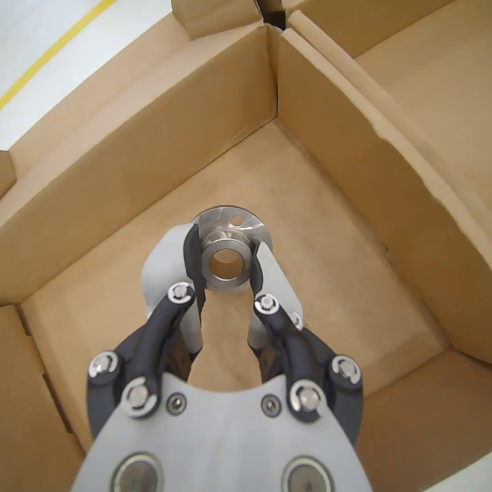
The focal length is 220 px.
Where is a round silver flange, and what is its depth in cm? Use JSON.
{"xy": [229, 230], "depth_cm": 12.7}
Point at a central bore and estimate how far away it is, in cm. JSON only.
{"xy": [225, 263], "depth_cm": 13.5}
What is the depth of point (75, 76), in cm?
122.2
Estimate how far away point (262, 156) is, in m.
0.17
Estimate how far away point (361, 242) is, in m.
0.15
